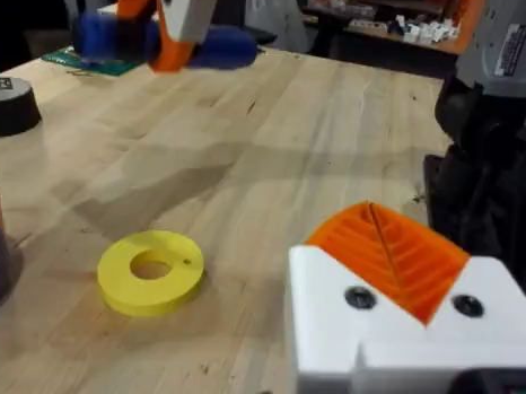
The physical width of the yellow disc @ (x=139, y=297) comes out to 8.4 cm.
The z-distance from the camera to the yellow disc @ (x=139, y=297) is 32.5 cm.
